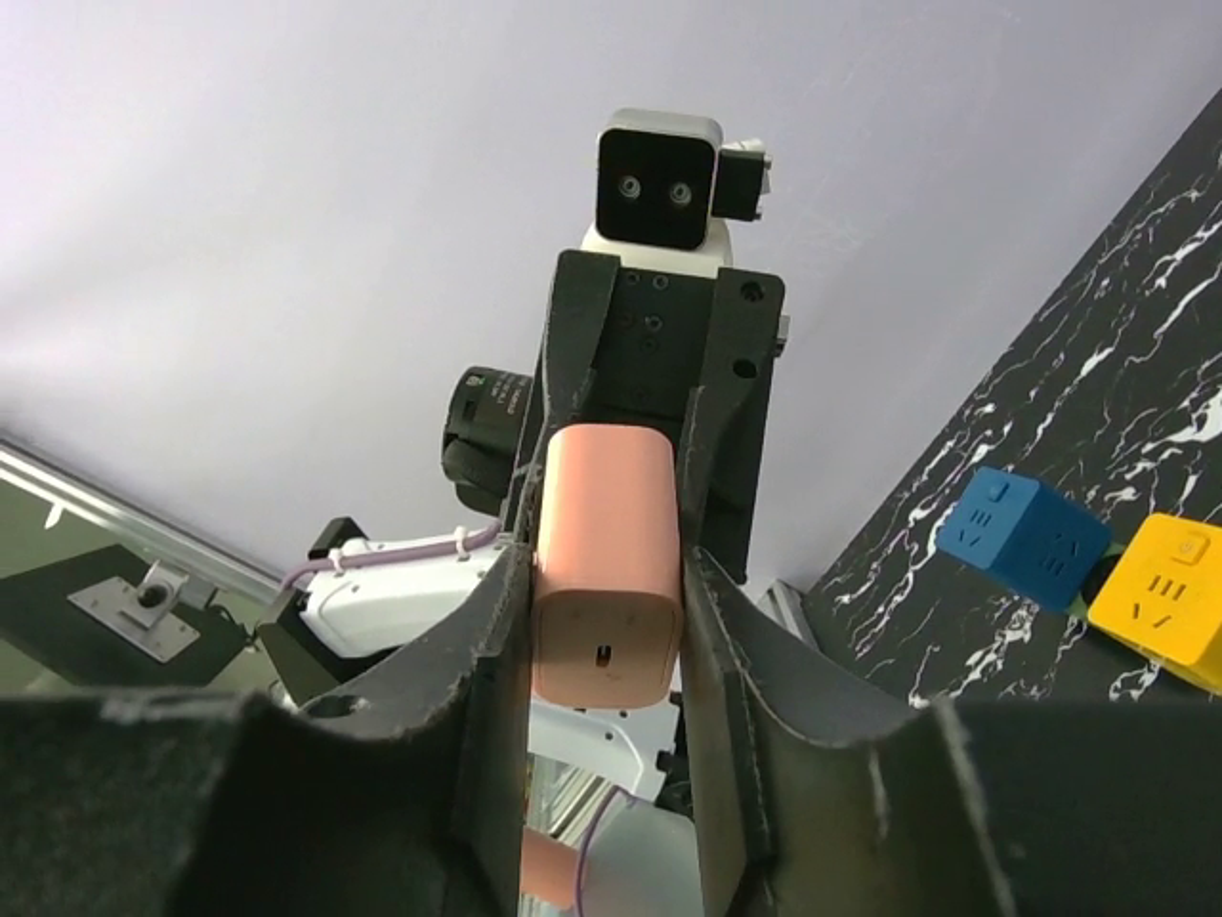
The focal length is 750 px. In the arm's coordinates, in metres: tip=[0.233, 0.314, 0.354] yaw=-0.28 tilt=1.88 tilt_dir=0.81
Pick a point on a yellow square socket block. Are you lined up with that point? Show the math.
Yellow square socket block: pixel (1159, 600)
Going straight down, the gripper lands at: (609, 564)
Error right in the picture ≈ 0.061 m
Error up in the picture ≈ 0.147 m (measured parallel to the ground, though from here the point appears below the landing spot)
Picture right, in the arm's axes = (cos(yaw), sin(yaw)) = (cos(-0.28), sin(-0.28)) = (0.961, -0.276)
Picture up, in the arm's axes = (-sin(yaw), cos(yaw)) = (0.276, 0.961)
Move = error right · picture right + error up · picture up = 0.061 · (0.961, -0.276) + 0.147 · (0.276, 0.961) = (0.099, 0.124) m
Goal = tip + move = (0.233, 0.314) + (0.099, 0.124) = (0.332, 0.438) m
Distance to move = √(0.099² + 0.124²) = 0.159 m
Lined up (within 0.02 m)? 0.159 ≥ 0.02, so no
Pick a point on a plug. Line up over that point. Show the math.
Plug: pixel (1037, 543)
Going straight down, the gripper lands at: (609, 564)
Error right in the picture ≈ 0.050 m
Error up in the picture ≈ 0.250 m
Picture right, in the arm's axes = (cos(yaw), sin(yaw)) = (cos(-0.28), sin(-0.28)) = (0.961, -0.276)
Picture up, in the arm's axes = (-sin(yaw), cos(yaw)) = (0.276, 0.961)
Move = error right · picture right + error up · picture up = 0.050 · (0.961, -0.276) + 0.250 · (0.276, 0.961) = (0.117, 0.226) m
Goal = tip + move = (0.233, 0.314) + (0.117, 0.226) = (0.350, 0.540) m
Distance to move = √(0.117² + 0.226²) = 0.254 m
Lined up before the move (within 0.02 m)? 0.254 ≥ 0.02, so no
